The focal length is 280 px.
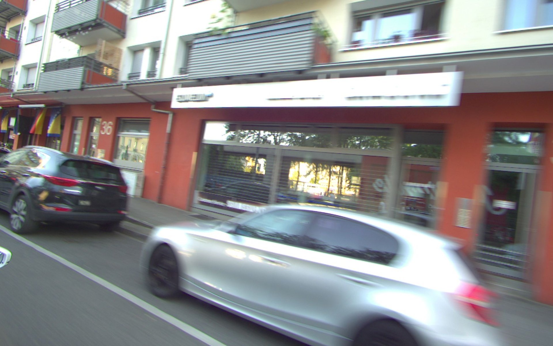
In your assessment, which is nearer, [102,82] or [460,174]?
[460,174]

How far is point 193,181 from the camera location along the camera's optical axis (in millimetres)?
9889

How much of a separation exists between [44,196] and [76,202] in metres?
0.51

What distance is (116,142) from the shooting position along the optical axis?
41.3ft

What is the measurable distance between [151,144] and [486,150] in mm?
10630

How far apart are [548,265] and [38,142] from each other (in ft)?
71.1

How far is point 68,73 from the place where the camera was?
11.9 meters

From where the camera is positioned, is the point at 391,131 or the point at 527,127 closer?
the point at 527,127

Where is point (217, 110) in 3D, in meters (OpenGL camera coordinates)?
(-1.99, 2.23, -9.44)

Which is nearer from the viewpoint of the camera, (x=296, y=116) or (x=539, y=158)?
(x=539, y=158)

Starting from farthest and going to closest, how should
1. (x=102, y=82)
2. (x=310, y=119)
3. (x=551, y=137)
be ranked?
1. (x=102, y=82)
2. (x=310, y=119)
3. (x=551, y=137)

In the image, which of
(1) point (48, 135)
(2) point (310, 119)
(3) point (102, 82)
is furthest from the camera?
(1) point (48, 135)

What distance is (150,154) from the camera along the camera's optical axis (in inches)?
436

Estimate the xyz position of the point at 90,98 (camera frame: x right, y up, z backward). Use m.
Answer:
(-8.14, 3.44, -12.33)

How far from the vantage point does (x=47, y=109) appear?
15.0 meters

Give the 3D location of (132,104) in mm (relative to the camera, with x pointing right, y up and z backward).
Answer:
(-6076, 3055, -11908)

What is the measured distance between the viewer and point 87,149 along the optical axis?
13631 millimetres

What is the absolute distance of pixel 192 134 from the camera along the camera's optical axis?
392 inches

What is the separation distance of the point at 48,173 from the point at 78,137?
1079 centimetres

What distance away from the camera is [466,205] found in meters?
5.87

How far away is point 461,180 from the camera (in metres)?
5.96

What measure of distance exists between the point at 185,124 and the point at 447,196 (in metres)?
8.36

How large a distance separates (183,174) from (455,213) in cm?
819
